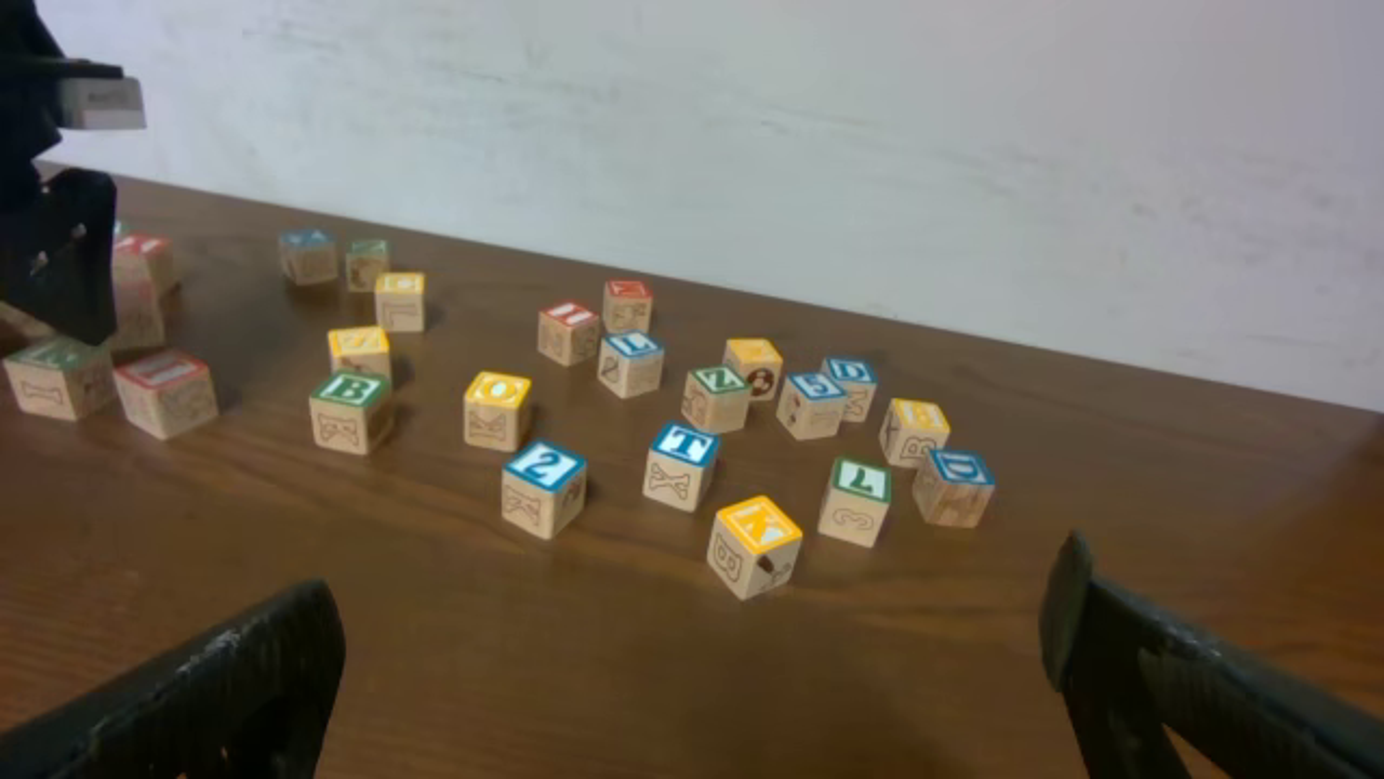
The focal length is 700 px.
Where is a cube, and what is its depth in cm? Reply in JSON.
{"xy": [680, 468], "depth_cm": 35.1}
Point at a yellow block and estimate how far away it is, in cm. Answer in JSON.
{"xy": [757, 520], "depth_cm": 31.5}
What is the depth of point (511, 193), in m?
0.60
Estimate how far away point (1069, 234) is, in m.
0.55
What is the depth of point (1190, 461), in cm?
47.5
